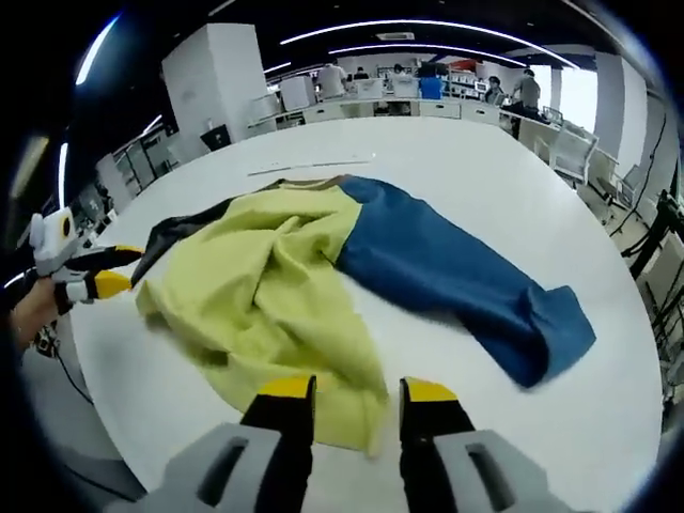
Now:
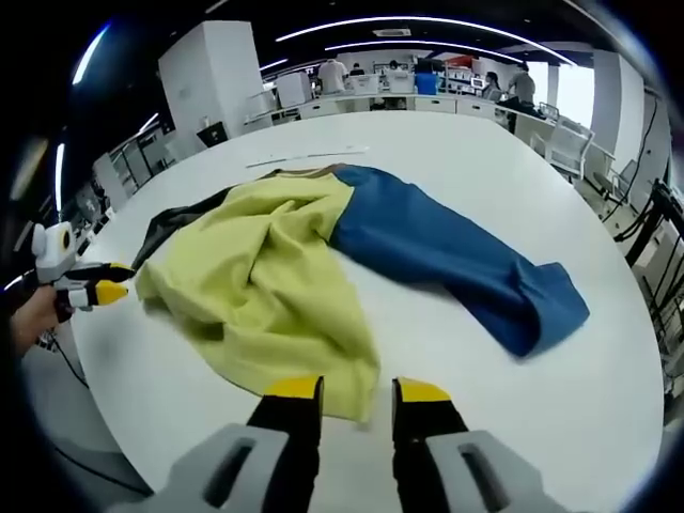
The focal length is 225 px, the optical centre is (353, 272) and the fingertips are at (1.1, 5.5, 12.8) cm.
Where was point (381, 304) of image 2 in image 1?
[389, 332]
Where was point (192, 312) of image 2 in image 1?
[195, 337]
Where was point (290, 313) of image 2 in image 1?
[296, 344]
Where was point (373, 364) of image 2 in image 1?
[380, 396]
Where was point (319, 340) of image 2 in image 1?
[325, 373]
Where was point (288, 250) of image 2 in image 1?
[292, 272]
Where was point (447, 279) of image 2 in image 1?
[457, 308]
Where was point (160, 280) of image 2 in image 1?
[161, 301]
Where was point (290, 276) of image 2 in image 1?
[295, 301]
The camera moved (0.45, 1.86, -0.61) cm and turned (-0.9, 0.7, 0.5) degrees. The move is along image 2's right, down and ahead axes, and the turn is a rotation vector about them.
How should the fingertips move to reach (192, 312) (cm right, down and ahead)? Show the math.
In image 1: (195, 337)
Lens distortion: too large to triangulate
Depth by eye ≈ 14.6 cm
Right of the camera ≈ -13.0 cm
Down from the camera ≈ 3.2 cm
Offset = (right, down, depth) - fingertips = (-13.0, 3.2, 14.6) - (1.1, 5.5, 12.8) = (-14.1, -2.3, 1.8) cm
Would the fingertips close on that exact spot? no
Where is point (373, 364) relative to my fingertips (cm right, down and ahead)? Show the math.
In image 1: (380, 396)
Lens distortion: too large to triangulate
Depth by eye ≈ 13.1 cm
Right of the camera ≈ 1.2 cm
Down from the camera ≈ 5.7 cm
Offset = (right, down, depth) - fingertips = (1.2, 5.7, 13.1) - (1.1, 5.5, 12.8) = (0.1, 0.2, 0.3) cm
Would the fingertips close on that exact spot? yes
